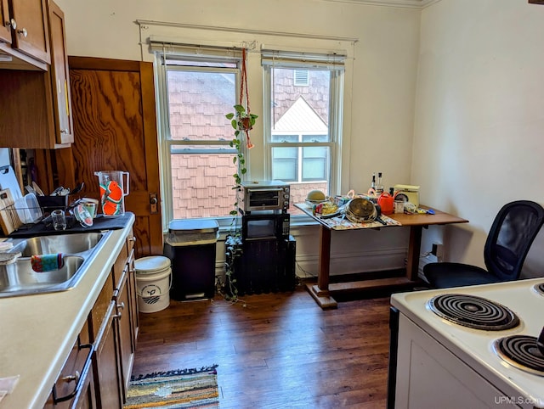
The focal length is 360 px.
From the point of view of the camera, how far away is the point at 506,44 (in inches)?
106

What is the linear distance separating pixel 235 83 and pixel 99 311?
2445mm

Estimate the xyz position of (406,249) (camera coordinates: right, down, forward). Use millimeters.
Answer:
(1476, 498, 3963)

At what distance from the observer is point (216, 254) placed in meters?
3.40

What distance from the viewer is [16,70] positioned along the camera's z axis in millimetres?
1810

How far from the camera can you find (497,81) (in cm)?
278

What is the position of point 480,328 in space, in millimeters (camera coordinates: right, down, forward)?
(612, 365, 1062)

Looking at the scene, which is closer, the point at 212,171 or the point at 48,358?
the point at 48,358

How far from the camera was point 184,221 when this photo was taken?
10.7ft

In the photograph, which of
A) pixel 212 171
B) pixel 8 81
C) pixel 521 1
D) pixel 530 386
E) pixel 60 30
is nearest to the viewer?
pixel 530 386

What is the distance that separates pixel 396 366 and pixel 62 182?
2612 mm

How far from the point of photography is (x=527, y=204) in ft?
8.14

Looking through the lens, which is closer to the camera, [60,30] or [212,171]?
[60,30]

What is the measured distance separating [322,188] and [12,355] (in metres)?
3.10

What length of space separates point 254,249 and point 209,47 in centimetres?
179

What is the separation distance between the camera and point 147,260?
9.65 feet

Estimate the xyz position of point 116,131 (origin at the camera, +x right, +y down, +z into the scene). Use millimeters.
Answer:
(-1209, -564, 2805)

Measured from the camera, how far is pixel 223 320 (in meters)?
2.84

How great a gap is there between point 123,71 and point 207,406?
2.37 metres

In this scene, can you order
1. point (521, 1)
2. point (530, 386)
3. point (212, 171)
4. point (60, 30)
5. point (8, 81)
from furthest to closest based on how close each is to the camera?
1. point (212, 171)
2. point (521, 1)
3. point (60, 30)
4. point (8, 81)
5. point (530, 386)

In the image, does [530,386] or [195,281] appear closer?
[530,386]

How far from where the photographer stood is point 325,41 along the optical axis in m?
3.39

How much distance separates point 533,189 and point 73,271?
2.89m
